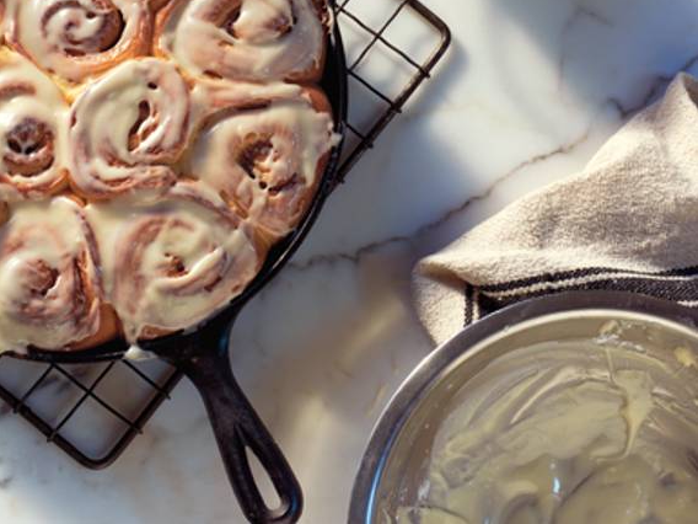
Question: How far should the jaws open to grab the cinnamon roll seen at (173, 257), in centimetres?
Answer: I'd estimate 7.9 cm.

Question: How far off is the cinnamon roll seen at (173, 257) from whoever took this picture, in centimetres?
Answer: Depth: 98.4 cm.

